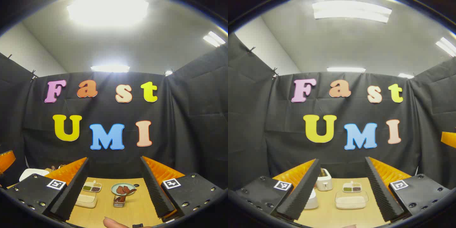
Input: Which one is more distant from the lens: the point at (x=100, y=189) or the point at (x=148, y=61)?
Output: the point at (x=148, y=61)
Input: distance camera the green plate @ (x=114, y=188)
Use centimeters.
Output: 64.8 cm
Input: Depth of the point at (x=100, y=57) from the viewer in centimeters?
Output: 251.6 cm
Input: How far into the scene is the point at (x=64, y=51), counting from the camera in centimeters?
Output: 198.6 cm
